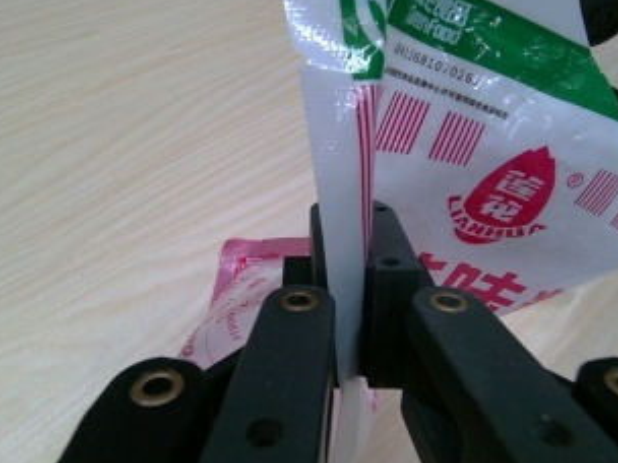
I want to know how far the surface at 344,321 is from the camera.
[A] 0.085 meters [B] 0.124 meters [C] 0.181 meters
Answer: A
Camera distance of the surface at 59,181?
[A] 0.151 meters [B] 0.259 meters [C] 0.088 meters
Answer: B
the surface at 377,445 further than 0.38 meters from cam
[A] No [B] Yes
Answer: A
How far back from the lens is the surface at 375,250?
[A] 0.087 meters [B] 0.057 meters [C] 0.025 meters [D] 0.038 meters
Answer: A
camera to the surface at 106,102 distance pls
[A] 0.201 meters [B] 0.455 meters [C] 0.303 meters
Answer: C
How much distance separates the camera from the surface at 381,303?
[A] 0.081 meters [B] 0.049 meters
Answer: A
